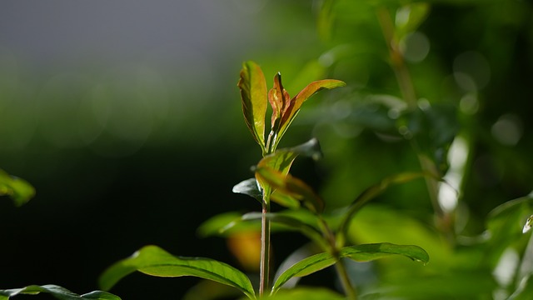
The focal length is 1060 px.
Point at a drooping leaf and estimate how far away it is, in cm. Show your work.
Location: (351, 254)
Edge pixels: (278, 277), (423, 249)
Apparent span = √((423 − 278)² + (277 − 249)²) = 148 px
Physical span ≈ 5.2 cm
Distance from the camera = focal length × physical span ÷ apparent span = 1060 × 5.2 ÷ 148 = 37.2 cm
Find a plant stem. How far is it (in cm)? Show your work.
Location: (265, 247)
Edge pixels: (261, 296), (266, 192)
Apparent span = √((266 − 261)² + (296 − 192)²) = 104 px
Physical span ≈ 3.6 cm
Distance from the camera = focal length × physical span ÷ apparent span = 1060 × 3.6 ÷ 104 = 36.7 cm
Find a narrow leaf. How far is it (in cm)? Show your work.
Location: (254, 100)
Edge pixels: (249, 61), (263, 152)
Apparent span = √((263 − 249)² + (152 − 61)²) = 92 px
Physical span ≈ 3.2 cm
Distance from the camera = focal length × physical span ÷ apparent span = 1060 × 3.2 ÷ 92 = 36.9 cm
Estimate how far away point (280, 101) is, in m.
0.374
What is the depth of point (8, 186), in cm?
40.4
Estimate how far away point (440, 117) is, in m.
0.476
